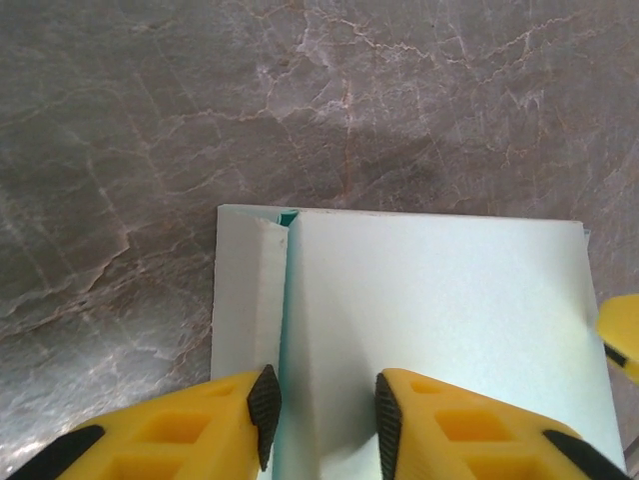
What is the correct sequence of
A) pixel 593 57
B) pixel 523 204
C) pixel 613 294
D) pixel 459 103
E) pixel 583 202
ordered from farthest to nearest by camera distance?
pixel 613 294 > pixel 583 202 > pixel 593 57 > pixel 523 204 > pixel 459 103

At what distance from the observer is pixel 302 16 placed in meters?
0.128

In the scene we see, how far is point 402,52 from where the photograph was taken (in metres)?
0.154

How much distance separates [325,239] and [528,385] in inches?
3.53

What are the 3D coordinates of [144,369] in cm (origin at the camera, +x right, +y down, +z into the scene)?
(-5.1, 3.8, 11.6)

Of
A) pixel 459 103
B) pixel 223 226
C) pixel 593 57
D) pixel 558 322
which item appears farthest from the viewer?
pixel 593 57

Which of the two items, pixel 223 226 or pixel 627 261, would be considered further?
pixel 627 261

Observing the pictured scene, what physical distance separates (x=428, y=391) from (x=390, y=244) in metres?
0.040

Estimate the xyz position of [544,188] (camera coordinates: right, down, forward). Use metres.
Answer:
(0.137, -0.031, 0.233)

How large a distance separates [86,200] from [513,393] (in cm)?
13.8

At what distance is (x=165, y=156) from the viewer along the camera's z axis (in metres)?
0.111

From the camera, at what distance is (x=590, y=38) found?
23.8 cm

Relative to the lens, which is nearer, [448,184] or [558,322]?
[558,322]

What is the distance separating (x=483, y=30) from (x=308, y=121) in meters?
0.108

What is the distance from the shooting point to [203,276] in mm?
122

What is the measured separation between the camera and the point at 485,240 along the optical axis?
126mm

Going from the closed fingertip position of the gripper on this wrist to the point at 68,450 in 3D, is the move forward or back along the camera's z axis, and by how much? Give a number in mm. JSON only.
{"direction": "back", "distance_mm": 36}

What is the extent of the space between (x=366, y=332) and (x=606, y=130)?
27.4 cm

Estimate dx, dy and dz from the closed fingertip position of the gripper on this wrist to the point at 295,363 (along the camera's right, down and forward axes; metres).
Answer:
(-0.006, -0.007, -0.004)

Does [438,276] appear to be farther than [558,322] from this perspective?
No

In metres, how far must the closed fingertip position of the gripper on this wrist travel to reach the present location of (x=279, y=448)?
0.018

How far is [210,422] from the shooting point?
65 millimetres

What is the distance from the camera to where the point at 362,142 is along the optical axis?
150 millimetres

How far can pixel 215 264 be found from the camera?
124mm

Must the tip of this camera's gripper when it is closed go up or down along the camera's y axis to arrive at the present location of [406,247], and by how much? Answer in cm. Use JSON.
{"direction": "up", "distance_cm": 3.3}

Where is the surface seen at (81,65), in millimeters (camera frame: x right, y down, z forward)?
(-58, -43, 96)
